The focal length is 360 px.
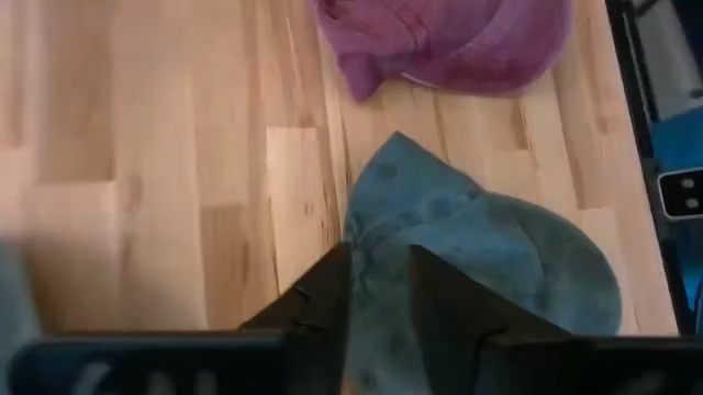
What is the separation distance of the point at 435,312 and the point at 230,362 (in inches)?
2.22

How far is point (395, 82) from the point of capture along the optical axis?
28.0cm

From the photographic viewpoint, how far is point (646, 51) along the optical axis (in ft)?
6.007

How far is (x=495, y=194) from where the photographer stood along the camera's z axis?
0.958 feet

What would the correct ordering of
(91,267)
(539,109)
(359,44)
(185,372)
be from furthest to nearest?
(539,109) > (359,44) > (91,267) > (185,372)

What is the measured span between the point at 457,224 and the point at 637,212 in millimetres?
249

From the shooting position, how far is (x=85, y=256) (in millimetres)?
198

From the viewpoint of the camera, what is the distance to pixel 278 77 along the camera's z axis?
9.87 inches

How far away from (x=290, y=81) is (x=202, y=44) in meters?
0.062

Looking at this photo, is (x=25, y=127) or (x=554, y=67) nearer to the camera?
(x=25, y=127)

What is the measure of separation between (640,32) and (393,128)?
230.3 centimetres

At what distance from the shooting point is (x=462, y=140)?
0.957 feet

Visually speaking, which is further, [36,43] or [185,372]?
[36,43]

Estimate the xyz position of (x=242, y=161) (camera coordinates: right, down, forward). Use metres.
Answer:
(-0.074, -0.026, 0.233)

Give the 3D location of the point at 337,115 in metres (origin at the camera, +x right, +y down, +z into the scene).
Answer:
(-0.012, -0.062, 0.260)

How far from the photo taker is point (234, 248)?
0.223m

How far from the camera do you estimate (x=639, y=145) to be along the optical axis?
0.357 metres
